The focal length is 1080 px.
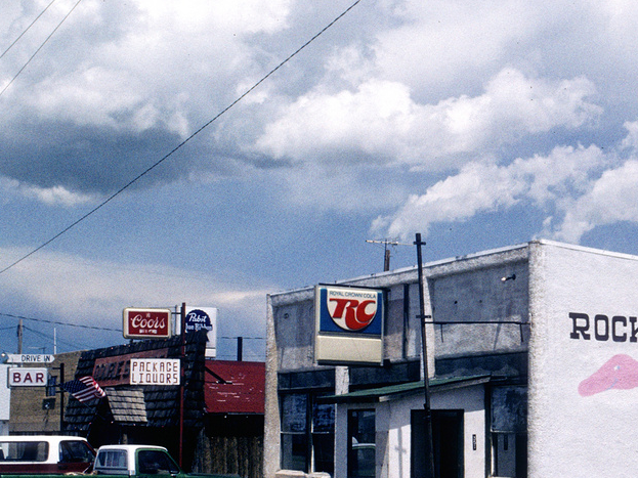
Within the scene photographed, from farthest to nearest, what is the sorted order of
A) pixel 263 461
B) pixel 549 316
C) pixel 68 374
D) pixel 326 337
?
pixel 68 374
pixel 263 461
pixel 326 337
pixel 549 316

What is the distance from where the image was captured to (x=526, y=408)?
22.3m

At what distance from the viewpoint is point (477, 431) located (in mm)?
23252

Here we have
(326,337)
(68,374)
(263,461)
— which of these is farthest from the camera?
(68,374)

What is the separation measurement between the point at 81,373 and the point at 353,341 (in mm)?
23198

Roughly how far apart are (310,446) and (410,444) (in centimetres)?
766

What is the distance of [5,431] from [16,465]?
48.3 m

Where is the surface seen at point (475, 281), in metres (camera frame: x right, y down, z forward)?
(3.57, 1.01, 24.40)

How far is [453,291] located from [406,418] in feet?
11.4

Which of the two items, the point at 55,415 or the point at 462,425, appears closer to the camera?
the point at 462,425

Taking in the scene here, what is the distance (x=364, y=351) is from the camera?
88.9ft

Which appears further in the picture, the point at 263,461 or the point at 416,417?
the point at 263,461

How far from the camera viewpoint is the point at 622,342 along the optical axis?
23017 millimetres

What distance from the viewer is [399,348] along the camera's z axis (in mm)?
26925

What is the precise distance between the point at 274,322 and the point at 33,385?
3238 centimetres

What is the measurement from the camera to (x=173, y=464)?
27.5 m

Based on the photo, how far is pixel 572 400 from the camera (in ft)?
72.7

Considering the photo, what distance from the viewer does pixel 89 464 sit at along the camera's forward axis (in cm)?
3110

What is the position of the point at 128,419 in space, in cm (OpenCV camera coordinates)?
(-624, 610, 3876)

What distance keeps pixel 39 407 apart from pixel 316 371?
4645cm

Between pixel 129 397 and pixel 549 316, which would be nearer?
pixel 549 316

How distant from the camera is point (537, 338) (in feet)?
71.9

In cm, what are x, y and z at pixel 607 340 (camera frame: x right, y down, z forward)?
(622, 224, 2283)
